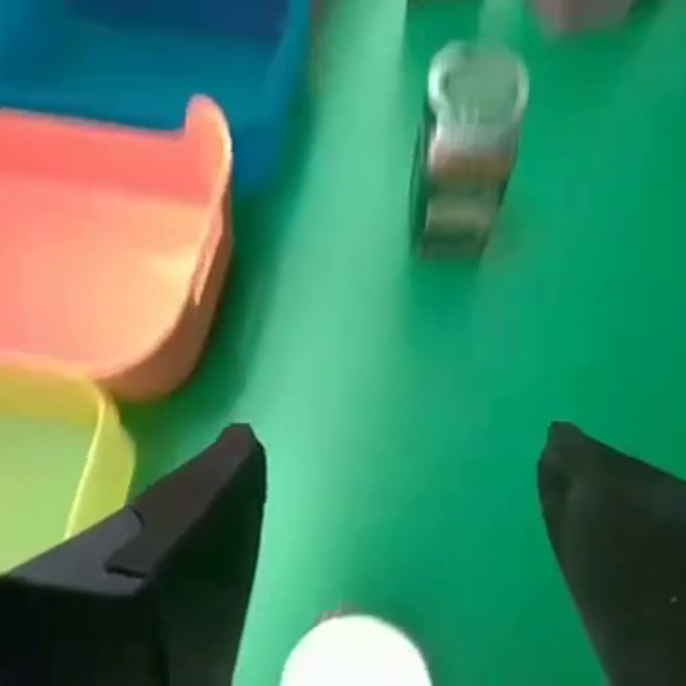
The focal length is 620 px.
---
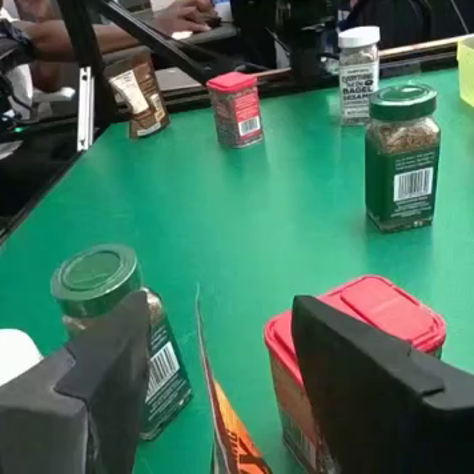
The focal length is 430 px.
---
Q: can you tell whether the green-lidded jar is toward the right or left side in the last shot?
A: right
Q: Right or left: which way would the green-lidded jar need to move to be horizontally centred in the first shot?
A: left
